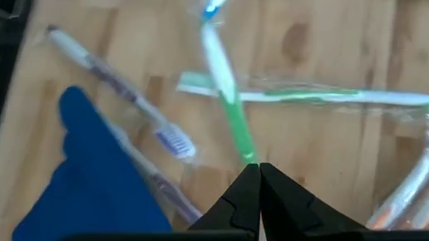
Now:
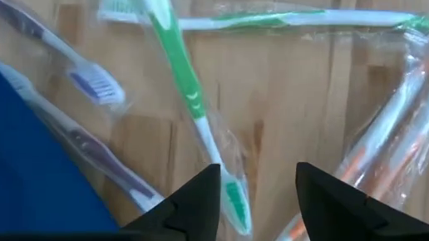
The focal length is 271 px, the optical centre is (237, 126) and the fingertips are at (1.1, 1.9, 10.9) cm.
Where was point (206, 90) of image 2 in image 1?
[258, 149]
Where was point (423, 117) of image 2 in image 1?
out of view
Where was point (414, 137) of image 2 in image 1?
out of view
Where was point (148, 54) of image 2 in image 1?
[215, 118]
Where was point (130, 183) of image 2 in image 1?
[193, 218]
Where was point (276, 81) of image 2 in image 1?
[316, 146]
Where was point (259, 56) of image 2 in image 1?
[303, 125]
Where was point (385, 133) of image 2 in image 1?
[408, 197]
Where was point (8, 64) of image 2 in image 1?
[110, 119]
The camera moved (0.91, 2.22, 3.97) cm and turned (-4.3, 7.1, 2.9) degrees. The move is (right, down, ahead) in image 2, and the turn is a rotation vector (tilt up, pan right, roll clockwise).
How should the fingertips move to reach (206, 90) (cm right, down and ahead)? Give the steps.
Match in image 1: (258, 149)
Lens distortion: small
Corrected for the turn = (258, 149) rotated by (4.3, -7.1, -2.9) degrees = (225, 128)
Shift in y = 128 - 90 = 38 px
Pixels from centre = 128 - 126 = 2 px
Depth = (focal length * move down - pixels from centre * move ahead) / shift = (271 * 2.22 - 2 * 3.97) / 38 = (601.62 - 7.94) / 38 = 593.68 / 38 = 15.6 cm
Right of the camera = (x - centre x) * depth / focal length = (206 - 237) * 15.6 / 271 = -1.8 cm
Down from the camera = (y - centre y) * depth / focal length = (90 - 126) * 15.6 / 271 = -2.1 cm
Offset = (right, down, depth) - fingertips = (-1.8, -2.1, 15.6) - (1.1, 1.9, 10.9) = (-2.9, -4.0, 4.7) cm
Between the fingers? no
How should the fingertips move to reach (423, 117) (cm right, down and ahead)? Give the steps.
Match in image 1: out of view, so can't triangulate
Estimated depth ~ 13.4 cm
Right of the camera = (x - centre x) * depth / focal length = (423 - 237) * 13.4 / 271 = 9.2 cm
Down from the camera = (y - centre y) * depth / focal length = (117 - 126) * 13.4 / 271 = -0.4 cm
Offset = (right, down, depth) - fingertips = (9.2, -0.4, 13.4) - (1.1, 1.9, 10.9) = (8.1, -2.3, 2.5) cm
Between the fingers? no
